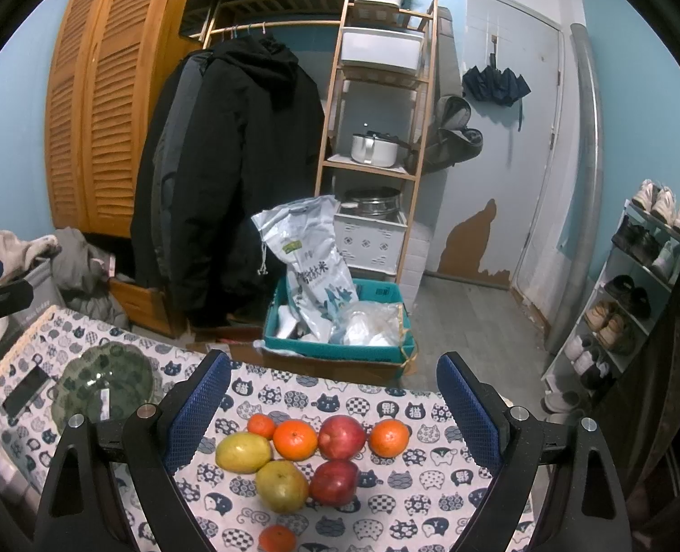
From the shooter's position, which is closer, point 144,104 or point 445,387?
point 445,387

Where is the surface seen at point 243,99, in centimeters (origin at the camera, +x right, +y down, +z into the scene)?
(-23.7, -43.9, 56.0)

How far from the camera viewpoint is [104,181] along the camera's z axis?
0.664m

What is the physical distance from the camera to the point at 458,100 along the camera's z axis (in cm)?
69.0

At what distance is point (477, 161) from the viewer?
138.2 centimetres

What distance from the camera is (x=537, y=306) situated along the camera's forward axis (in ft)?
4.788

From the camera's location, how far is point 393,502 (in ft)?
0.995

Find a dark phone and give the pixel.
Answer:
(25, 390)

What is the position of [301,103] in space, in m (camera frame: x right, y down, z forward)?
(-0.123, -0.565, 0.783)

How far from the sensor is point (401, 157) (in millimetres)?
894

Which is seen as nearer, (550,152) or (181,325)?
(181,325)

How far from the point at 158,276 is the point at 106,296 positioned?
43.9 centimetres

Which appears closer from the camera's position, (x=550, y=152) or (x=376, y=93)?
(x=376, y=93)

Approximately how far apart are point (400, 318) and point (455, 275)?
131.9cm

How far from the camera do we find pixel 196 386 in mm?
82

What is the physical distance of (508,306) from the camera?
1.554 m

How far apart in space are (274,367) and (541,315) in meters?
1.621

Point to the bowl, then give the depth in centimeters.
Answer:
(104, 385), 37.1 centimeters

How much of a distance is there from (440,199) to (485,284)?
0.971 metres
